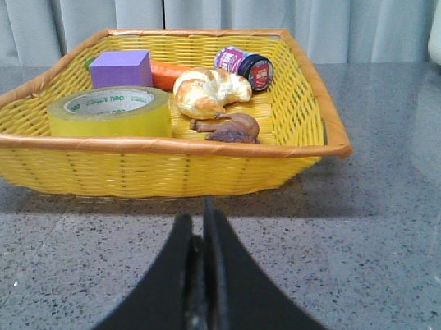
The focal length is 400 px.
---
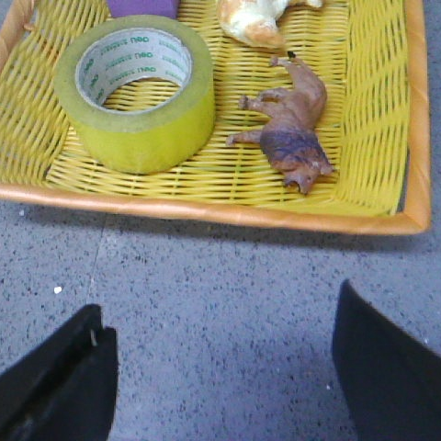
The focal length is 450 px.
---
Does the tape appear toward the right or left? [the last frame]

Left.

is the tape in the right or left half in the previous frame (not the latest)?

Left.

